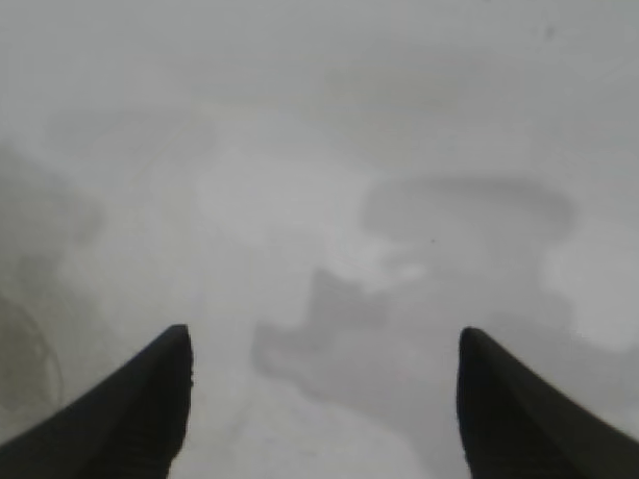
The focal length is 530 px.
Depth estimate for point (130,183), please.
A: 17.5 cm
B: 26.3 cm
B
please estimate depth for point (524,190)
A: 35.7 cm
B: 59.5 cm
C: 12.9 cm
D: 21.5 cm
D
Does point (496,82) lie farther from the camera than point (97,151)?
A: No
B: Yes
A
Of point (463,131) and point (125,190), which has the smaller depth?
A: point (125,190)
B: point (463,131)
B
Give the depth of point (315,226) relative to the camera.
A: 23.7 cm
B: 14.4 cm
A
What's the 3D distance point (125,190) to point (463,131)?
A: 26.2 cm
B: 16.2 cm
B
